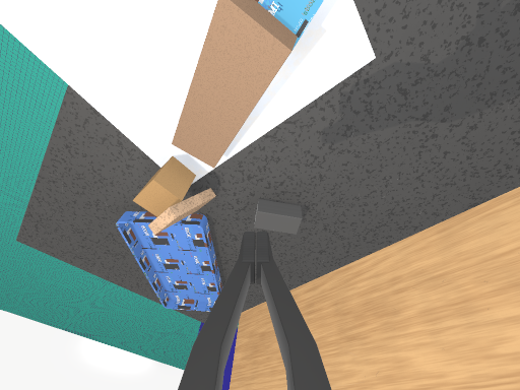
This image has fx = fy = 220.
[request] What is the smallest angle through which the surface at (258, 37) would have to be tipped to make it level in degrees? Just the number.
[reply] 18
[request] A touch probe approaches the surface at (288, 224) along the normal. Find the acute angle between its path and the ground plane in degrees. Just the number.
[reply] 90
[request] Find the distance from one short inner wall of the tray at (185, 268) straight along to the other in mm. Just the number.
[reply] 316
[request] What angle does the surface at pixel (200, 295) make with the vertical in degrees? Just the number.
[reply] 90
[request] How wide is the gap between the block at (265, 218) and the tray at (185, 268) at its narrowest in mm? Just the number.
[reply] 93
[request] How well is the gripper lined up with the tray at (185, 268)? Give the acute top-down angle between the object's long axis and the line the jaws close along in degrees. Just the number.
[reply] 88
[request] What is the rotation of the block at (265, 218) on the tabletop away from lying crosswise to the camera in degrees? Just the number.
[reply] 9
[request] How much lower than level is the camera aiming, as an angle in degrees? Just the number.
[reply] 52
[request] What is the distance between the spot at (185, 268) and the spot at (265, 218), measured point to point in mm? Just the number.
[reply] 272
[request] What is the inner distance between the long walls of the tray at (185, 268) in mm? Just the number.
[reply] 153
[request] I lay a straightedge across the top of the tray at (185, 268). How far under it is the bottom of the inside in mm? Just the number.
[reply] 23
